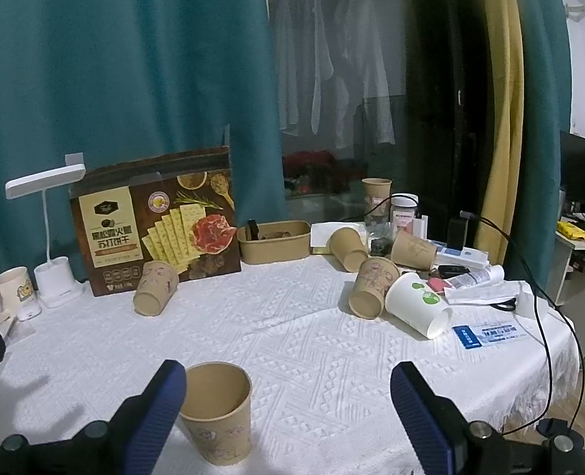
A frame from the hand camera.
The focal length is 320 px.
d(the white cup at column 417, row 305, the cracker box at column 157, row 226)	475 mm
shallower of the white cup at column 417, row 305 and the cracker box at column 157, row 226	the white cup
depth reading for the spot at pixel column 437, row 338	403 mm
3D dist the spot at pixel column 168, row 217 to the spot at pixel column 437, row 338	508 mm
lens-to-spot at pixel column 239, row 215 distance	733 mm
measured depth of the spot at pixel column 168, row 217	578 mm
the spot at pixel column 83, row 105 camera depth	538 mm
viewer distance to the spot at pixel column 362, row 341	416 mm
